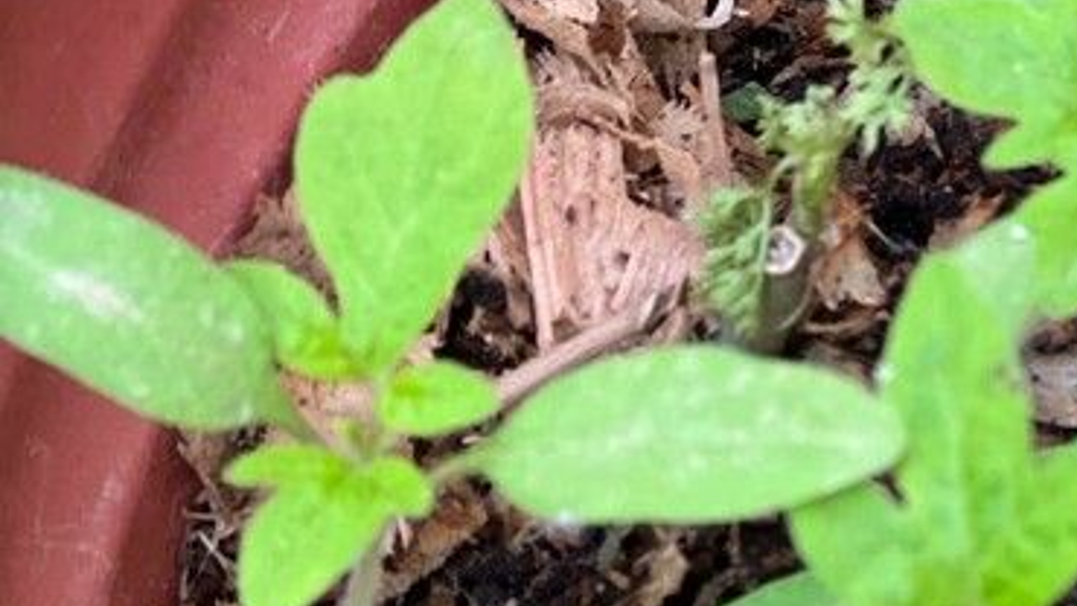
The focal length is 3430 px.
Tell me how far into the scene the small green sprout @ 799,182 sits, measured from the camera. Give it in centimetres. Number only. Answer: 19.5
